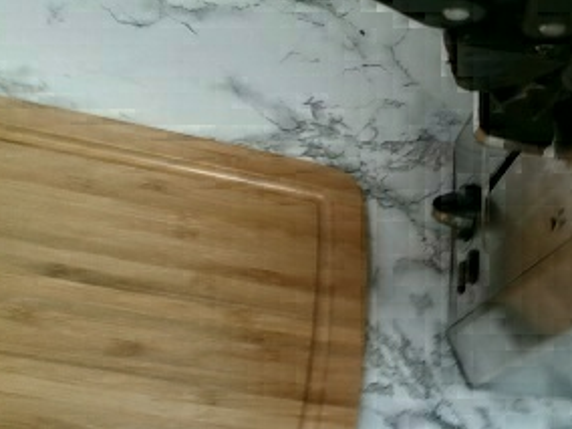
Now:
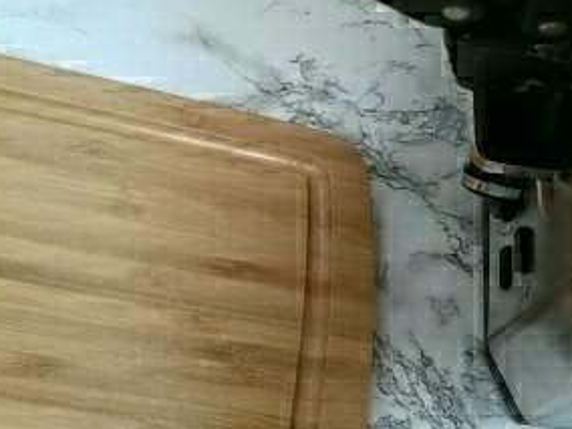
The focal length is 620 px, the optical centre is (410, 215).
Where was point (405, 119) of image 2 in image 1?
[395, 149]
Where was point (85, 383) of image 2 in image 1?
[163, 360]
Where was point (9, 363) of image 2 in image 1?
[109, 346]
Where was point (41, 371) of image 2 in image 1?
[132, 352]
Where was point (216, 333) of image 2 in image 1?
[252, 324]
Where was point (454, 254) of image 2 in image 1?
[429, 260]
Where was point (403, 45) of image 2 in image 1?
[394, 84]
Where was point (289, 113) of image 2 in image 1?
[302, 147]
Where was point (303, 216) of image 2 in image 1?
[313, 235]
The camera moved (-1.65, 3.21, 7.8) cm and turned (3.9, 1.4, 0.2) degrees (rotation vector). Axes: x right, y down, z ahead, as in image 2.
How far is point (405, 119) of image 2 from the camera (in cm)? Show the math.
Same point in image 1: (395, 149)
Lens distortion: small
Corrected for the turn = (395, 149) rotated by (-3.9, -1.4, -0.2) degrees = (380, 191)
Shift in y = 191 − 119 = 72 px
Pixels from centre = 191 − 215 = -24 px
Depth = (focal length × move down − pixels from centre × move ahead) ÷ shift = (620 × 3.21 − (-24) × 7.8) ÷ 72 = (1990.2 − (-187.2)) ÷ 72 = 2177.4 ÷ 72 = 30.2 cm
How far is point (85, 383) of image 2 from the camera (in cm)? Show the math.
Same point in image 1: (163, 360)
Lens distortion: small
Corrected for the turn = (163, 360) rotated by (-3.9, -1.4, -0.2) degrees = (141, 408)
Shift in x = 141 − 85 = 56 px
Pixels from centre = 141 − 410 = -269 px
Depth = (focal length × move right − pixels from centre × move ahead) ÷ shift = (620 × (-1.65) − (-269) × 7.8) ÷ 56 = (-1023 − (-2098.2)) ÷ 56 = 1075.2 ÷ 56 = 19.2 cm
